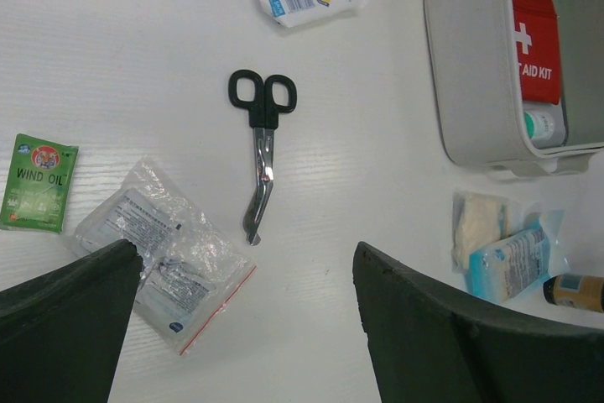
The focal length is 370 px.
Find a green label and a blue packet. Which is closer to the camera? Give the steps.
Green label: pixel (42, 159), depth ≈ 22.4 cm
Blue packet: pixel (516, 264), depth ≈ 42.6 cm
Comparison: 22.4 < 42.6
Closer to the camera: green label
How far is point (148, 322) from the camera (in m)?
0.264
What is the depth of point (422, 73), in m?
0.394
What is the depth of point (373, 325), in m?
0.119
